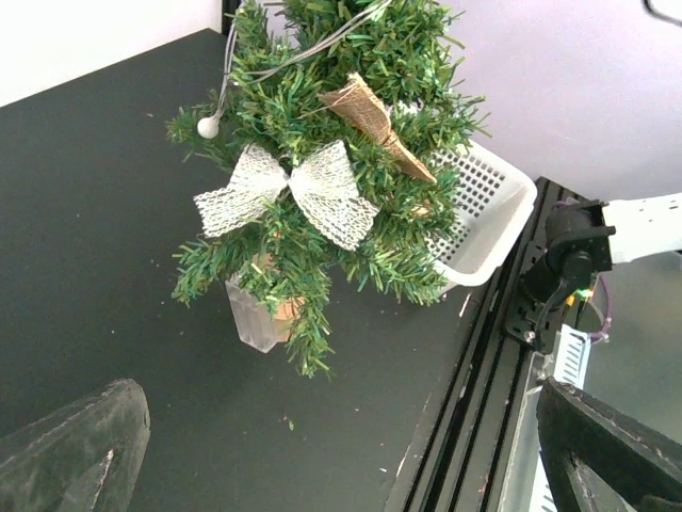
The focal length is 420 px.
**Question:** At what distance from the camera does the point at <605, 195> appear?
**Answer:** 78.5cm

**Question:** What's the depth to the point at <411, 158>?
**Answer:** 26.6cm

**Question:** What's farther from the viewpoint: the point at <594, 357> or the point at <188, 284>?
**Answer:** the point at <594, 357>

